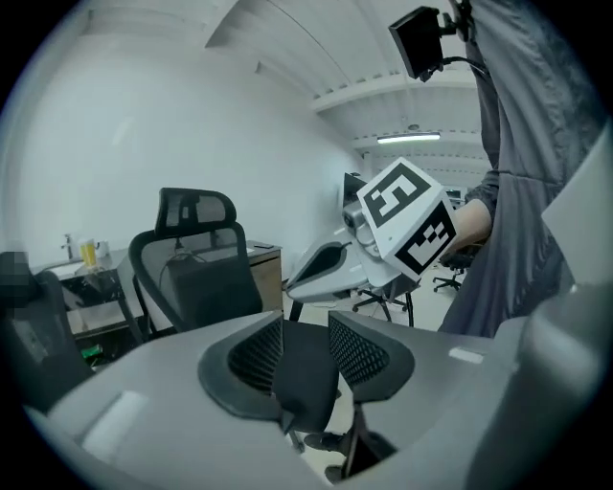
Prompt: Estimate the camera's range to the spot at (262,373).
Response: 7 cm.

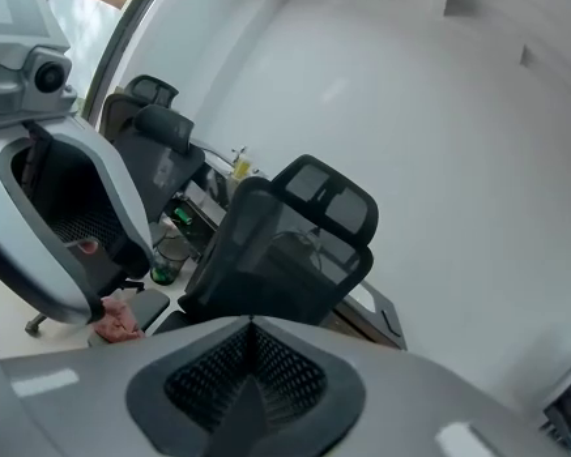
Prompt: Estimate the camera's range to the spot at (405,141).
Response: 106 cm.

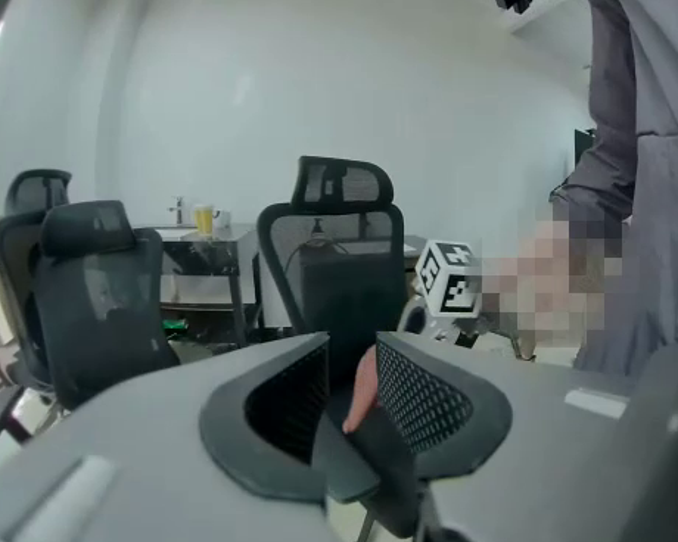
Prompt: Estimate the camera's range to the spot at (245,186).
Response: 119 cm.

